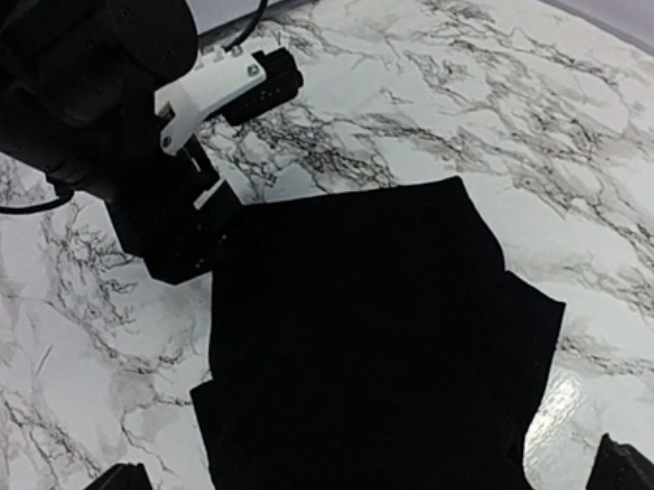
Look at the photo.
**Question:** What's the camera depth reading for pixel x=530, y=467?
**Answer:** ~11.0 in

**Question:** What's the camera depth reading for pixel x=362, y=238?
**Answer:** ~15.1 in

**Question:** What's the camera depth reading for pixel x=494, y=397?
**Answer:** ~11.7 in

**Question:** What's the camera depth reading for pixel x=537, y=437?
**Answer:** ~11.3 in

